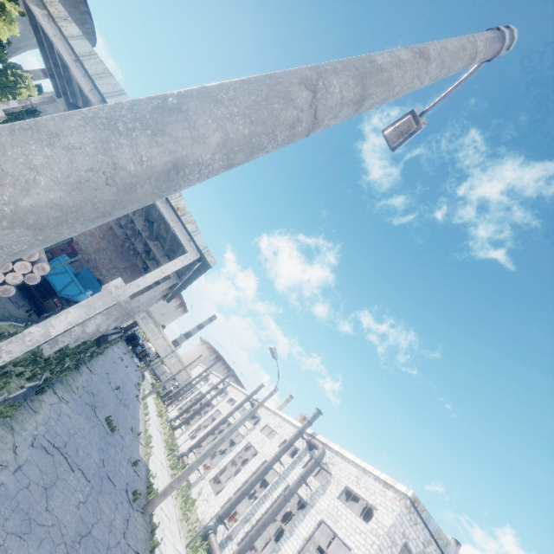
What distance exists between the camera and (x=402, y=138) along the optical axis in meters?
5.25

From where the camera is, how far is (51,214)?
0.89m

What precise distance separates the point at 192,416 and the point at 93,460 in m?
33.1

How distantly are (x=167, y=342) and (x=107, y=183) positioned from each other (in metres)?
70.1

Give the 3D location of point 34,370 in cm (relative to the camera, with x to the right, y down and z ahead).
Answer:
(-1040, 402, 1187)

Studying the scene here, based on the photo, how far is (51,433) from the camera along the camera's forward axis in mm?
10461

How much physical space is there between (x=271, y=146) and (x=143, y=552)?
53.3 ft

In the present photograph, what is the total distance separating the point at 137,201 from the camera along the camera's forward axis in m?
1.08

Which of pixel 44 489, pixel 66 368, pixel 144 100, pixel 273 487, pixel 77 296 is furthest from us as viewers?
pixel 273 487

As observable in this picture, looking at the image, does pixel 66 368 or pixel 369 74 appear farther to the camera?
pixel 66 368

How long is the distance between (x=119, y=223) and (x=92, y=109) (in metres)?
31.0

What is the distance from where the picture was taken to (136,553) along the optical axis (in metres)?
10.5

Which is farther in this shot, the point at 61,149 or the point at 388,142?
the point at 388,142

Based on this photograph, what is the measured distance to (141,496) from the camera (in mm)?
14789

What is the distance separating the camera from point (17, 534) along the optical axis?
6.39 metres

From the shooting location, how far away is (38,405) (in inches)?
424

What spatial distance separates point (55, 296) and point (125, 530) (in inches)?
545

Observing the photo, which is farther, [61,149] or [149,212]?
[149,212]

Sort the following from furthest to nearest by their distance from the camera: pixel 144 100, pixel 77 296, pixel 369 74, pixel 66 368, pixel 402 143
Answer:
pixel 77 296 → pixel 66 368 → pixel 402 143 → pixel 369 74 → pixel 144 100

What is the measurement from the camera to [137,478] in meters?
15.9

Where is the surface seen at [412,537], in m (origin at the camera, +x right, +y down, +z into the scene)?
(7.78, 14.99, 15.91)

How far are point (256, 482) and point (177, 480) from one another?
10.6 metres

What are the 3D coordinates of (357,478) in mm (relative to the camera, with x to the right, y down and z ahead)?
(5556, 13816, 19016)
